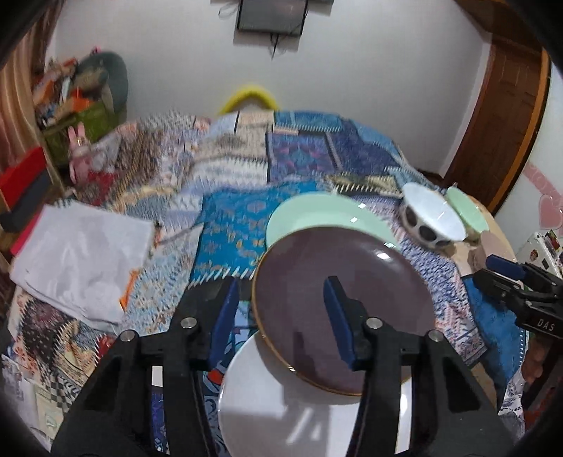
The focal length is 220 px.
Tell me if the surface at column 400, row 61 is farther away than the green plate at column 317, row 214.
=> Yes.
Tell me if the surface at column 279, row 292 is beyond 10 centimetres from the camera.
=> Yes.
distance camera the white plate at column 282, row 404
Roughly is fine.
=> 13 centimetres.
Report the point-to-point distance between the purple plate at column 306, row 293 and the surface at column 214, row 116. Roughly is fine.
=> 148 centimetres.
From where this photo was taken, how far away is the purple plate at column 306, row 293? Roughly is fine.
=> 19 centimetres.
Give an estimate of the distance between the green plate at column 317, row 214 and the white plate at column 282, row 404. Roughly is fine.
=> 25 centimetres.
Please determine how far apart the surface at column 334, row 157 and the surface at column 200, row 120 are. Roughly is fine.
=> 55 centimetres.
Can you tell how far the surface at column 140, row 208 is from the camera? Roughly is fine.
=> 48 centimetres.
